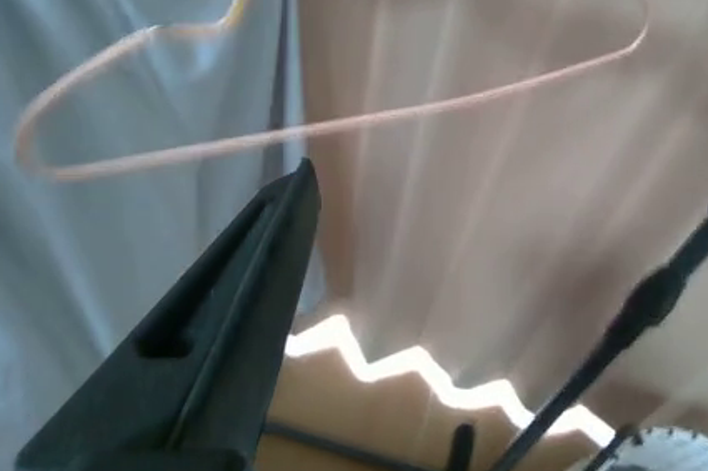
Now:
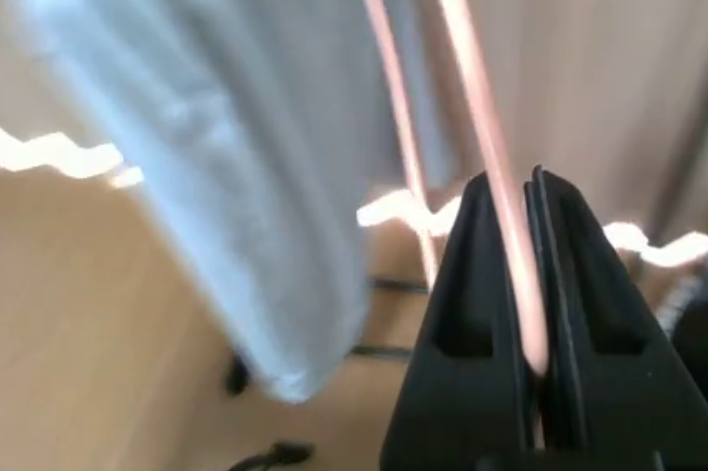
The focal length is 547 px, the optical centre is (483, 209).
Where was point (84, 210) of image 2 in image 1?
out of view
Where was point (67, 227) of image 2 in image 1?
out of view
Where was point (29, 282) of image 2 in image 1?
out of view
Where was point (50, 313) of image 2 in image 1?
out of view
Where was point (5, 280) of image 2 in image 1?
out of view
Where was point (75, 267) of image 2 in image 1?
out of view
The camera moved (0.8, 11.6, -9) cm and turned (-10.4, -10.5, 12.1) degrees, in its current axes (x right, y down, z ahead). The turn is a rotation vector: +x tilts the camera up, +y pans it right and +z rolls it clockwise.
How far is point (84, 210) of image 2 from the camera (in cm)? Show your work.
Match in image 1: out of view, so can't triangulate
Depth ≈ 124.7 cm
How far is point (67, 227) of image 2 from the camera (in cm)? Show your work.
Match in image 1: out of view, so can't triangulate
Depth ≈ 122.6 cm
